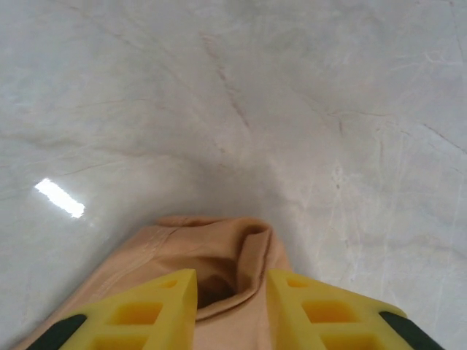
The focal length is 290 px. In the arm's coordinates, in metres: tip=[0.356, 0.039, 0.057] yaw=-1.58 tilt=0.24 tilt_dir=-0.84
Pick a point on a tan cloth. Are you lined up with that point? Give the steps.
Tan cloth: at (230, 251)
Spot straight below the gripper: (219, 243)
Error right in the picture ≈ 0.004 m
Error up in the picture ≈ -0.004 m
Picture right, in the arm's axes = (cos(yaw), sin(yaw)) = (cos(-1.58), sin(-1.58)) = (-0.009, -1.000)
Picture up, in the arm's axes = (-sin(yaw), cos(yaw)) = (1.000, -0.009)
Move = error right · picture right + error up · picture up = 0.004 · (-0.009, -1.000) + (-0.004) · (1.000, -0.009) = (-0.004, -0.004) m
New position = tip + move = (0.356, 0.039) + (-0.004, -0.004) = (0.352, 0.035) m
Length of the move = √((-0.004)² + (-0.004)²) = 0.006 m
Lined up (within 0.02 m)? 0.006 < 0.02, so yes
